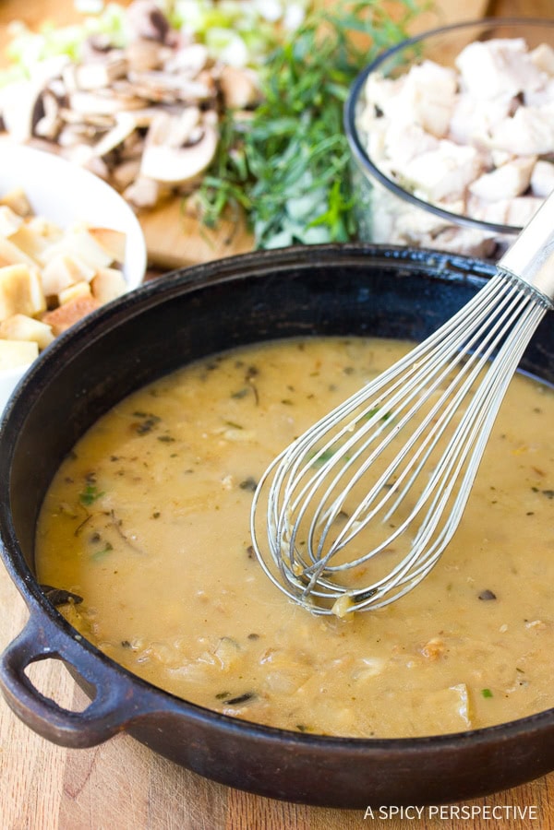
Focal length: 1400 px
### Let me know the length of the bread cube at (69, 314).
2.6 centimetres

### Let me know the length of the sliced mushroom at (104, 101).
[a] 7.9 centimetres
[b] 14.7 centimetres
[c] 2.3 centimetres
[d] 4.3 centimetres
d

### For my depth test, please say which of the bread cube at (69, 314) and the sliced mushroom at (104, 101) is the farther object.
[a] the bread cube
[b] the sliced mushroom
b

